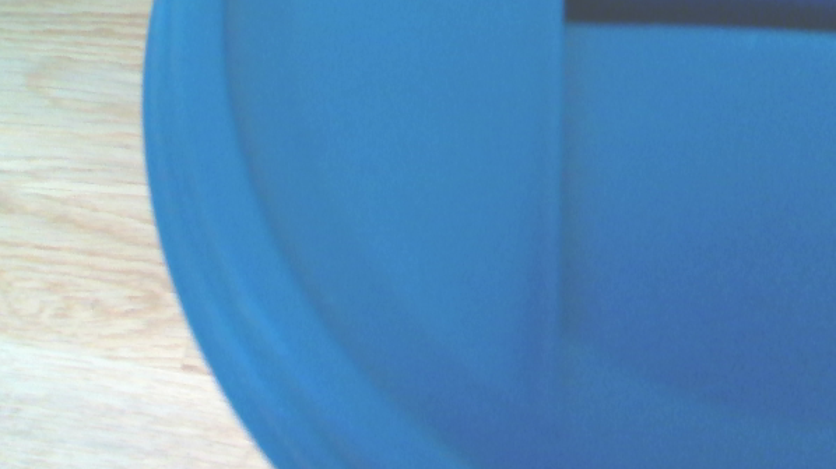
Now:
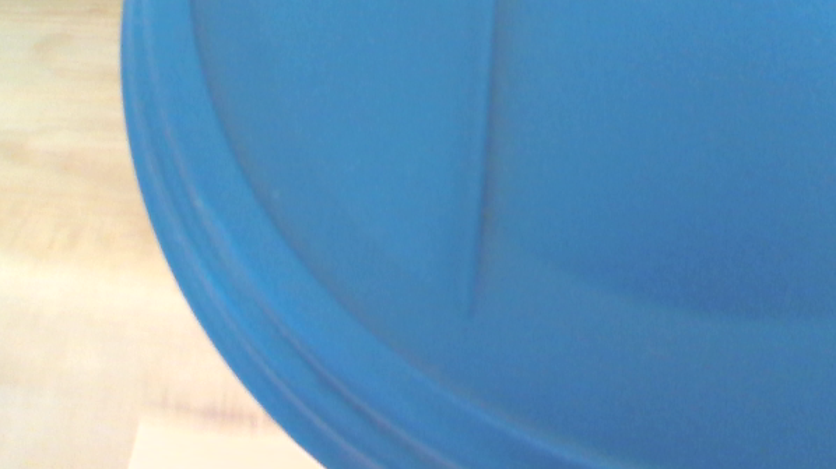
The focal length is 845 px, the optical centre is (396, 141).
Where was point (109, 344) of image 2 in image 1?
[105, 431]
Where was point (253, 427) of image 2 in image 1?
out of view
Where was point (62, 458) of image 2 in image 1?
out of view
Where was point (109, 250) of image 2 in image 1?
[109, 316]
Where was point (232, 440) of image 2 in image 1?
out of view
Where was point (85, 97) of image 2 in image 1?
[86, 132]
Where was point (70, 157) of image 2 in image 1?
[66, 203]
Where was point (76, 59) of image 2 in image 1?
[77, 87]
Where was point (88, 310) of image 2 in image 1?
[82, 389]
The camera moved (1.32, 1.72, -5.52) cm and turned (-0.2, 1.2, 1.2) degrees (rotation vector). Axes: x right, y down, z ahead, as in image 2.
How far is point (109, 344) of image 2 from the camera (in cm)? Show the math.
In image 1: (105, 431)
Lens distortion: small
Without the rotation = (105, 431) rotated by (0.2, -1.2, -1.2) degrees = (92, 436)
Shift in y = 436 - 344 = 92 px
Pixels from centre = 436 - 141 = 295 px
Depth = (focal length * move down - pixels from centre * move ahead) / shift = (845 * 1.72 - 295 * (-5.52)) / 92 = (1453.4 - (-1628.4)) / 92 = 3081.8 / 92 = 33.5 cm
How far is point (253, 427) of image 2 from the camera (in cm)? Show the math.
In image 1: out of view, so can't triangulate
Estimated depth ≈ 32.7 cm
